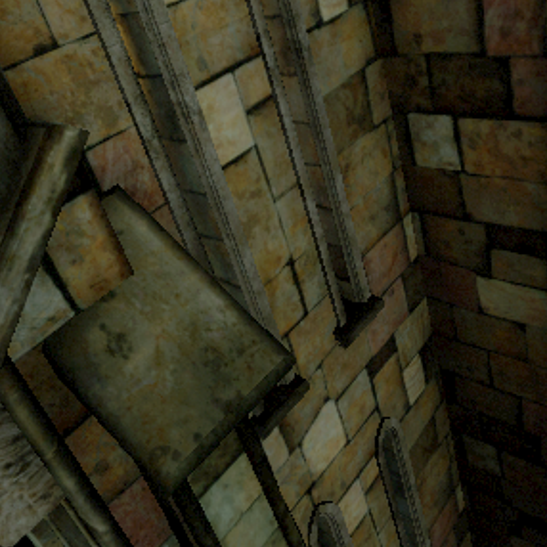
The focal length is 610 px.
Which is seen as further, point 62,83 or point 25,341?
point 62,83

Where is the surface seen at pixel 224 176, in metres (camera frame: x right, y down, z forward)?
(-0.27, -0.56, 3.44)

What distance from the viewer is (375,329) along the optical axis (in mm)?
5021

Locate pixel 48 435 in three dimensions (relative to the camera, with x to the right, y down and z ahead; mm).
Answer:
(-906, 640, 2606)

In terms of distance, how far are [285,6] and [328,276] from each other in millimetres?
1828

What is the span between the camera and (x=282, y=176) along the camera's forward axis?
3.83 meters

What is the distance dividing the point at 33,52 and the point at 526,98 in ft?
9.46

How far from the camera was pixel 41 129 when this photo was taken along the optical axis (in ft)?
7.71

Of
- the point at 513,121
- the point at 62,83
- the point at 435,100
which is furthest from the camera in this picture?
the point at 435,100

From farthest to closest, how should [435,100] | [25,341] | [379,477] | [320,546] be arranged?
[379,477] → [320,546] → [435,100] → [25,341]

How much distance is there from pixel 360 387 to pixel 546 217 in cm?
197

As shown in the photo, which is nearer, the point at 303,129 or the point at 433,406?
the point at 303,129

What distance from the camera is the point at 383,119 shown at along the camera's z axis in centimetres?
447

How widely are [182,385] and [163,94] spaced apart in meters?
1.50

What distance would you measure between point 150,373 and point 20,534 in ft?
2.74

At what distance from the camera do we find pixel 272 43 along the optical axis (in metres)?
3.72

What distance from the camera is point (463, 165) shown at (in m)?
4.37

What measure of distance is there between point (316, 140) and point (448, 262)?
1779 mm

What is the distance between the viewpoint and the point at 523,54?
3.58 meters

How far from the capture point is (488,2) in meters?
3.53

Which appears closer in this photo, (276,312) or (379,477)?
(276,312)

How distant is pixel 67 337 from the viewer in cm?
260

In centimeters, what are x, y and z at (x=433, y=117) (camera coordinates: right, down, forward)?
(116, -114, 430)
